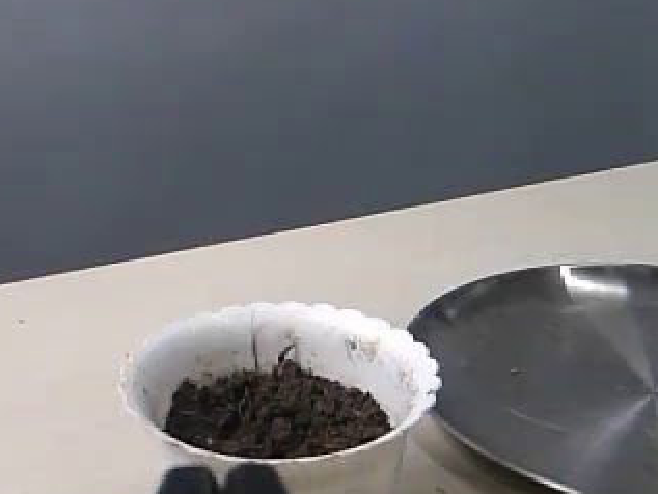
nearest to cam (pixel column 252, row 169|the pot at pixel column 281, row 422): the pot at pixel column 281, row 422
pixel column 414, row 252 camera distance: 73.6 centimetres
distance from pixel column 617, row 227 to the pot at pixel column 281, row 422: 41.5 centimetres
